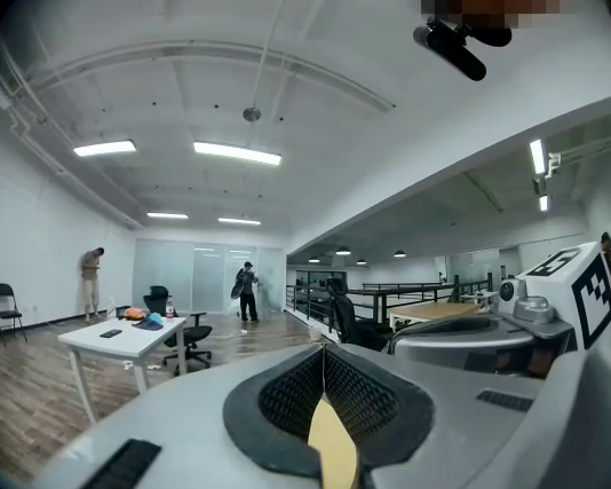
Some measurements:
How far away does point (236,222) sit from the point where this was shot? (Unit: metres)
Its depth is about 6.191 metres.
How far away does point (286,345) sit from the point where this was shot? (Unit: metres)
Its depth is about 2.733 metres.
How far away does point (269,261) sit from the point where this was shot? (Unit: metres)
Its depth is about 6.236 metres.
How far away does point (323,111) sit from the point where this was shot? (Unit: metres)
Its depth is about 2.388 metres.
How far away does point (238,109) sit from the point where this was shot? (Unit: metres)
Its depth is about 2.352 metres.
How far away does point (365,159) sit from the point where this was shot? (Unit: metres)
Its depth is about 2.474 metres.
